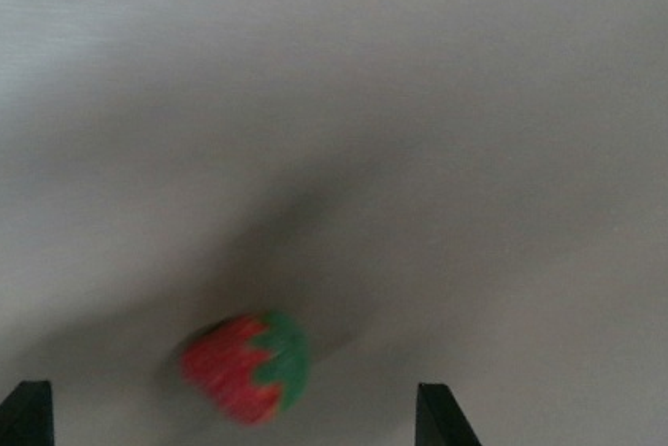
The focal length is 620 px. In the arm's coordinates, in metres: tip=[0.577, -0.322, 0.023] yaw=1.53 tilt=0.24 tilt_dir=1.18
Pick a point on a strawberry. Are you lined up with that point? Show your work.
Strawberry: at (246, 369)
Spot straight below the gripper: (232, 385)
Offset right in the picture ≈ 0.004 m
Offset up in the picture ≈ 0.003 m
Picture right, in the arm's axes = (cos(yaw), sin(yaw)) = (cos(1.53), sin(1.53)) = (0.041, 0.999)
Picture up, in the arm's axes = (-sin(yaw), cos(yaw)) = (-0.999, 0.041)
Move = offset right · picture right + offset up · picture up = 0.004 · (0.041, 0.999) + 0.003 · (-0.999, 0.041) = (-0.003, 0.004) m
New position = tip + move = (0.577, -0.322) + (-0.003, 0.004) = (0.574, -0.318) m
Distance to move = √((-0.003)² + 0.004²) = 0.005 m
Lined up (within 0.02 m)? 0.005 < 0.02, so yes
